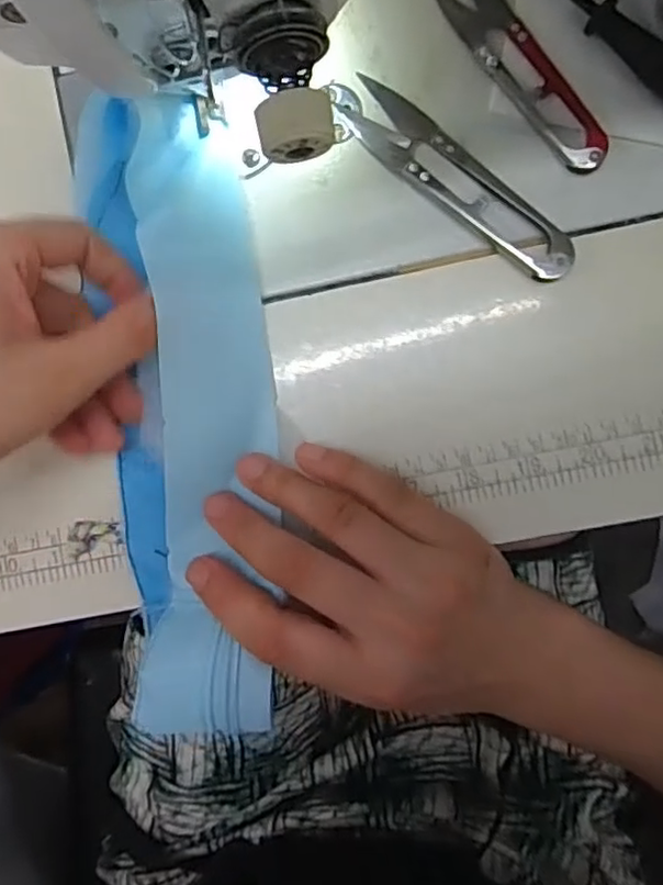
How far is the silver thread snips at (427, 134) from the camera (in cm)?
28.2
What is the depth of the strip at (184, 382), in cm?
27.3
